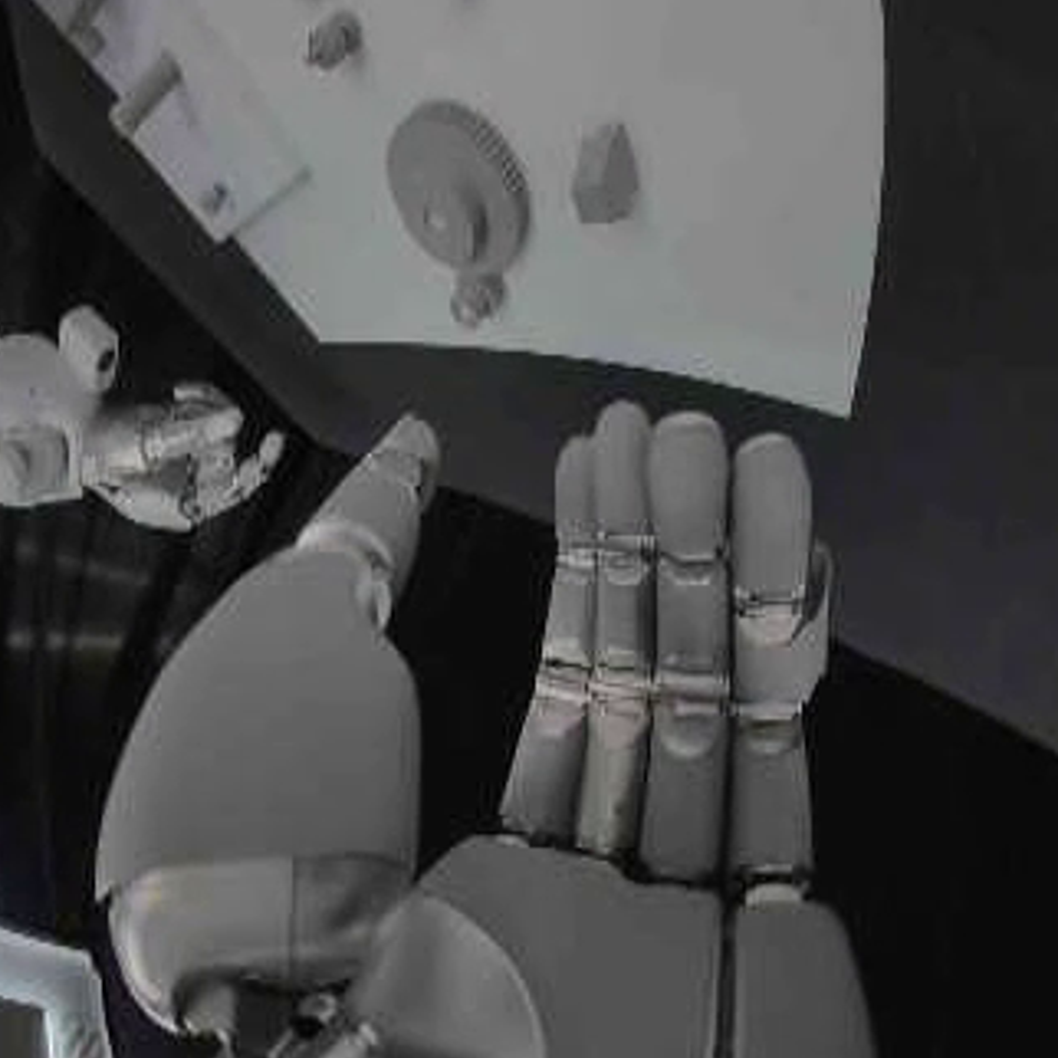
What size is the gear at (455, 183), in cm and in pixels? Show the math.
Real span ~ 5.7 cm
Endpoints: (418, 108), (499, 270)
Span in the image = sqrt((499 - 418)**2 + (270 - 108)**2) = 181 px
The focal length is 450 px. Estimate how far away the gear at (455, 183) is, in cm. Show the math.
Distance from the camera = focal length * real span / span in the image = 450 * 5.7 / 181 = 14.2 cm
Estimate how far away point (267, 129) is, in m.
0.154
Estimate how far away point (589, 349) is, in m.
0.184
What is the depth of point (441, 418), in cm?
34.6
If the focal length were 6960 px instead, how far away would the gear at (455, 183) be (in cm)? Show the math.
Distance from the camera = focal length * real span / span in the image = 6960 * 5.7 / 181 = 219.2 cm
